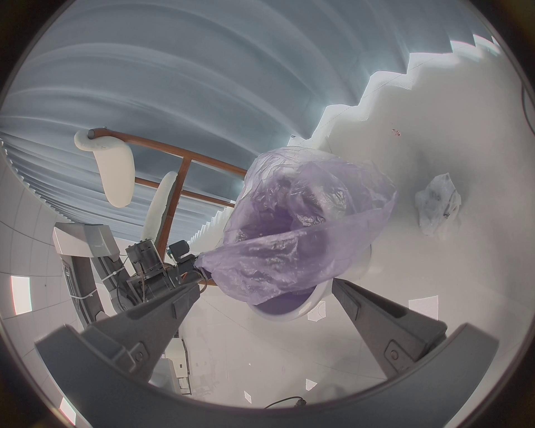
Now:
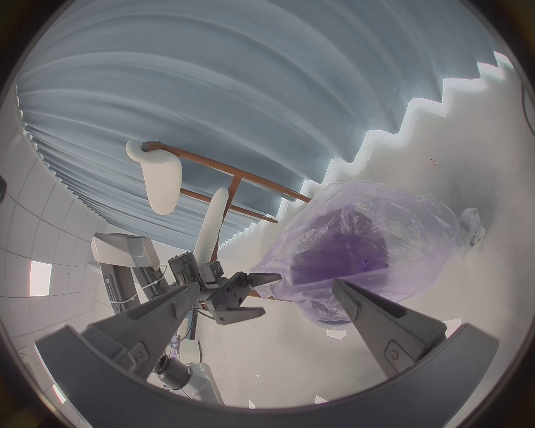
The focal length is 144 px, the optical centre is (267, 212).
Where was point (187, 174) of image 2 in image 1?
[142, 162]
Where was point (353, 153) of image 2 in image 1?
[310, 128]
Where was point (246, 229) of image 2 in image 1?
[213, 218]
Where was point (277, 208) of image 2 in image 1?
[238, 192]
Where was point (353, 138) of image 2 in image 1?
[310, 113]
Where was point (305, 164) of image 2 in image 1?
[261, 143]
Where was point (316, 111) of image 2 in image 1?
[268, 84]
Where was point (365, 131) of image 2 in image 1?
[324, 106]
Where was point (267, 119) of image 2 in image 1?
[217, 96]
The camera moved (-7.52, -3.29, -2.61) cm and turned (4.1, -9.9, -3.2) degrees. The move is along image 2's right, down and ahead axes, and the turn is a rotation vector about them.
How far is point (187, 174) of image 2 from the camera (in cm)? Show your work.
Match in image 1: (142, 162)
Lens distortion: too large to triangulate
Depth by eye ≈ 68.6 cm
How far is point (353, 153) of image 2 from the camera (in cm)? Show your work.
Match in image 1: (310, 128)
Lens distortion: too large to triangulate
Depth by eye ≈ 49.5 cm
